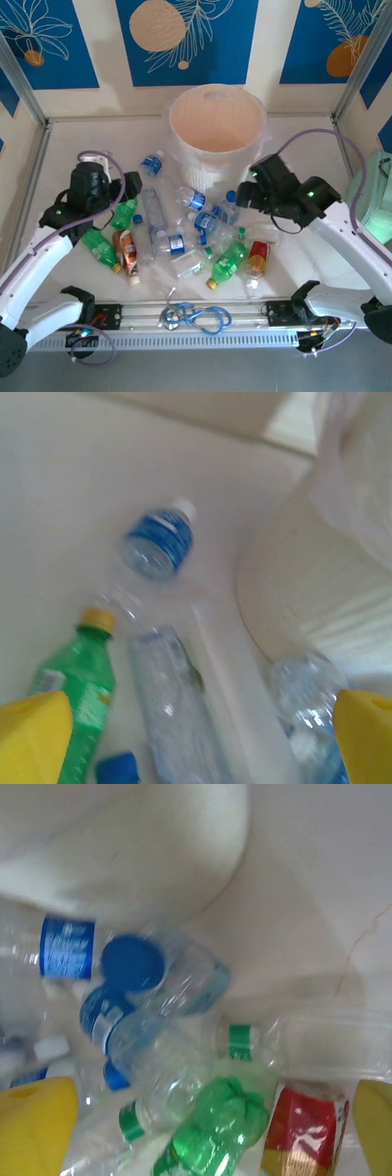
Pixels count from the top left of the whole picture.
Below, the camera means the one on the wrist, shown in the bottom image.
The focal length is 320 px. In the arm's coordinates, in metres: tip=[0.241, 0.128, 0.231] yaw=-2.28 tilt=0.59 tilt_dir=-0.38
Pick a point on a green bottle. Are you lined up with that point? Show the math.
Green bottle: at (218, 1127)
Where the gripper would land: (262, 1037)
Gap right in the picture ≈ -0.034 m
Gap up in the picture ≈ -0.071 m
Picture right, in the arm's axes = (cos(yaw), sin(yaw)) = (cos(-2.28), sin(-2.28)) = (-0.651, -0.759)
Picture up, in the arm's axes = (-sin(yaw), cos(yaw)) = (0.759, -0.651)
Move = gap right × picture right + gap up × picture up = -0.034 × (-0.651, -0.759) + (-0.071) × (0.759, -0.651) = (-0.032, 0.072) m
Goal = tip + move = (0.241, 0.128) + (-0.032, 0.072) = (0.209, 0.200) m
Distance to move = √((-0.032)² + 0.072²) = 0.079 m
Lined up (within 0.02 m)? 0.079 ≥ 0.02, so no
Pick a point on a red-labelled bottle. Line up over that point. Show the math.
Red-labelled bottle: at (306, 1131)
Where the gripper would land: (262, 1037)
Gap right in the picture ≈ 0.035 m
Gap up in the picture ≈ -0.066 m
Picture right, in the arm's axes = (cos(yaw), sin(yaw)) = (cos(-2.28), sin(-2.28)) = (-0.651, -0.759)
Picture up, in the arm's axes = (-sin(yaw), cos(yaw)) = (0.759, -0.651)
Move = gap right × picture right + gap up × picture up = 0.035 × (-0.651, -0.759) + (-0.066) × (0.759, -0.651) = (-0.073, 0.016) m
Goal = tip + move = (0.241, 0.128) + (-0.073, 0.016) = (0.168, 0.144) m
Distance to move = √((-0.073)² + 0.016²) = 0.075 m
Lined up before the move (within 0.02 m)? 0.075 ≥ 0.02, so no
